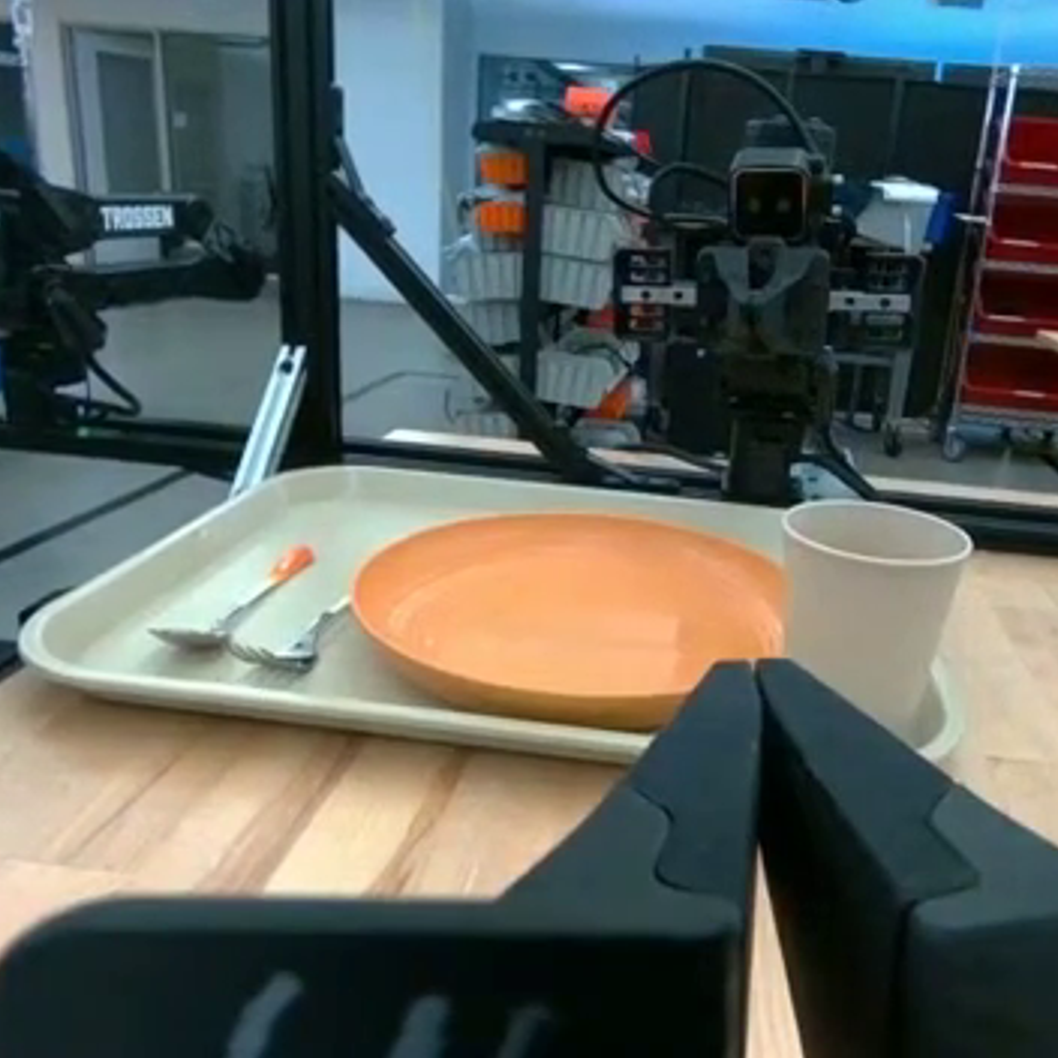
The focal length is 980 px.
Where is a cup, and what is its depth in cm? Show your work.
Position in the image: (900, 590)
Edge pixels: (788, 592), (939, 633)
Apparent span = sqrt((939 - 788)^2 + (633 - 592)^2) = 156 px
Real span ≈ 6.3 cm
Depth = focal length * real span / apparent span = 980 * 6.3 / 156 = 39.6 cm
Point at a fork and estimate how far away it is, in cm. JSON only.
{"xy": [184, 635], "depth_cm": 48.4}
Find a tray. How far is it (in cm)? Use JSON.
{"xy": [344, 509], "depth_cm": 67.2}
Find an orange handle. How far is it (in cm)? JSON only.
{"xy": [299, 557], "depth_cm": 58.3}
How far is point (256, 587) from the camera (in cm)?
54.5
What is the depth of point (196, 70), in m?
4.221
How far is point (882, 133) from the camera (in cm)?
352.7
